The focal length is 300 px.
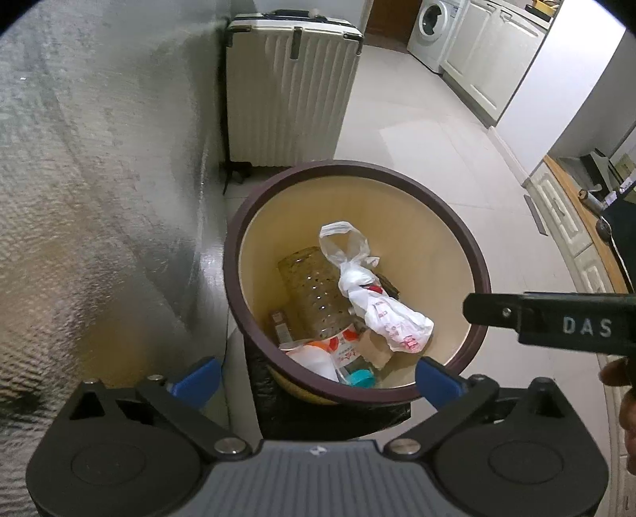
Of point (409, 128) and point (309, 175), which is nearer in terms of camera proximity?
point (309, 175)

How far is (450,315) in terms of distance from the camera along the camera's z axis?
0.296m

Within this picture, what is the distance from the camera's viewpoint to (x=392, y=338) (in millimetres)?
307

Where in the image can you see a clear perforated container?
(313,290)

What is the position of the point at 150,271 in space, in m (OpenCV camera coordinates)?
(-0.144, -0.017, 0.226)

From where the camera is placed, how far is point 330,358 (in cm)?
37.4

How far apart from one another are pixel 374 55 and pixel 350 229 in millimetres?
2359

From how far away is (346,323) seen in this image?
377mm

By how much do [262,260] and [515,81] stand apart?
183.5 cm

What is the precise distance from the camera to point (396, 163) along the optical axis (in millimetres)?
1103

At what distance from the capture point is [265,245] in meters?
0.313

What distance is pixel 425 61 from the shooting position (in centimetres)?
185.2

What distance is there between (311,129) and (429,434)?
2.904 ft

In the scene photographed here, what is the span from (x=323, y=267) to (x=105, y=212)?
0.266 meters

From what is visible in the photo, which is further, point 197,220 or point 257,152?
point 257,152

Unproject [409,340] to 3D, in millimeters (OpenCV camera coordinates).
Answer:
(96, 52, 299)

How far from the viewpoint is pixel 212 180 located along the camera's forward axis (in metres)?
0.568

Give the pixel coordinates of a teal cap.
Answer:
(361, 376)

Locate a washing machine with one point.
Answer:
[433,31]

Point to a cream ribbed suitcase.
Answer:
[289, 92]

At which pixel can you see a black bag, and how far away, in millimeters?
(318,414), 436 millimeters

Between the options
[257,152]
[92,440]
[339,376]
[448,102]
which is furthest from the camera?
[448,102]
